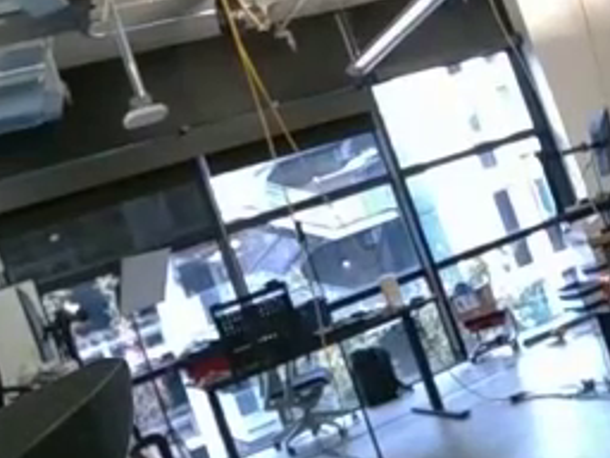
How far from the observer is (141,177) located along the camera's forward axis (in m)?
4.85

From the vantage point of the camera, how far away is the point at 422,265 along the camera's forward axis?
16.242 feet

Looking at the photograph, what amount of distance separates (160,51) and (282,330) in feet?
6.72

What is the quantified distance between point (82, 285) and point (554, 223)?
117.29 inches

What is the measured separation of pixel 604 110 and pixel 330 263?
1.97 meters

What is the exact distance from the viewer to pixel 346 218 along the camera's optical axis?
195.46 inches

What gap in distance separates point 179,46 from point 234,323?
1976mm

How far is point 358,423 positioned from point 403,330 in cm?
64.0

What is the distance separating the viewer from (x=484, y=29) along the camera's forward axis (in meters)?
5.30

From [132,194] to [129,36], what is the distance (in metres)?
0.93

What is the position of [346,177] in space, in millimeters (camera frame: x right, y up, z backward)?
(274, 323, -5038)

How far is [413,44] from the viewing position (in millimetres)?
5235

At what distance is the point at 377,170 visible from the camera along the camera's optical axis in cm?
506.9

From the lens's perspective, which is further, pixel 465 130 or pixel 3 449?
pixel 465 130

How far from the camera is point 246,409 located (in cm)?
434.8

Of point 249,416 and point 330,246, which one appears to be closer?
point 249,416

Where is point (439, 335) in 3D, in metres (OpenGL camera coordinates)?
(0.856, -0.674, -4.884)

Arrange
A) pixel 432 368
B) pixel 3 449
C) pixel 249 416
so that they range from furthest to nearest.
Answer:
pixel 432 368 > pixel 249 416 > pixel 3 449

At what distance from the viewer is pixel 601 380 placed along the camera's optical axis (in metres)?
4.06

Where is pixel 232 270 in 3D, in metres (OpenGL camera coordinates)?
(-0.440, -0.261, -4.816)

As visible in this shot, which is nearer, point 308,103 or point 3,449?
point 3,449

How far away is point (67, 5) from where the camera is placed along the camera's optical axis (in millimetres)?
3597

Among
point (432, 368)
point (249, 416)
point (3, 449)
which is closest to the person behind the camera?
point (3, 449)
